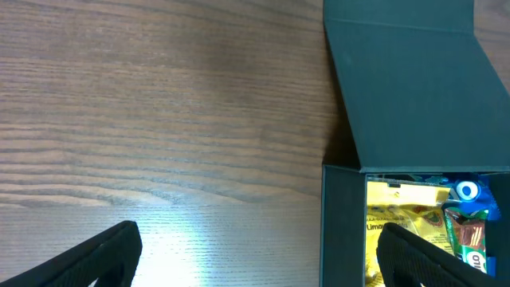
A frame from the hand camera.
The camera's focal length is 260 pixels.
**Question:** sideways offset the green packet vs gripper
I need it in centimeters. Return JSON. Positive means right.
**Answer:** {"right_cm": 19.3}

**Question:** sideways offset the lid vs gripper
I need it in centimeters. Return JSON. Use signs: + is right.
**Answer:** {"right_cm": 17.2}

